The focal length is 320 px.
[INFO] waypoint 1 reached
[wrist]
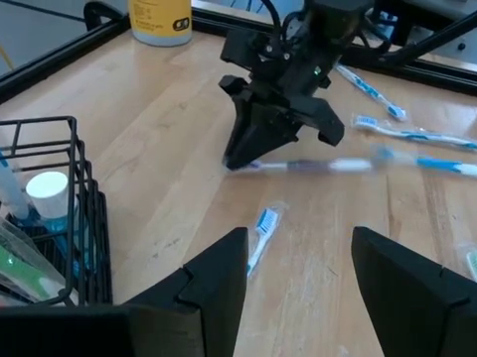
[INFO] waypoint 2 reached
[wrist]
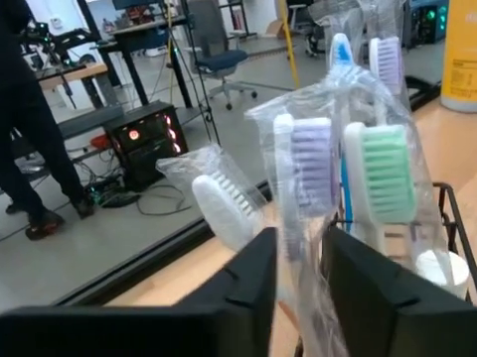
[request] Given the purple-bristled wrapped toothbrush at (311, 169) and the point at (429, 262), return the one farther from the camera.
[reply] the point at (429, 262)
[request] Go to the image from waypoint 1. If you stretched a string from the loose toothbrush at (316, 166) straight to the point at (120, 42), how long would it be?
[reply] 424 mm
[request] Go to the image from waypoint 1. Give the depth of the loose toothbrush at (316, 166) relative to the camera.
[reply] 389 mm
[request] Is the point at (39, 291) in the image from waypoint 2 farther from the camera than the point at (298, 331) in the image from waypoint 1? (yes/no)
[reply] yes
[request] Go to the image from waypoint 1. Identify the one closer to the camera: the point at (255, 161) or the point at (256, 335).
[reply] the point at (256, 335)
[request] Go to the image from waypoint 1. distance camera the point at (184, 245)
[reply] 297 mm
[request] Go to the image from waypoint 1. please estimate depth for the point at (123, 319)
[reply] 36 mm
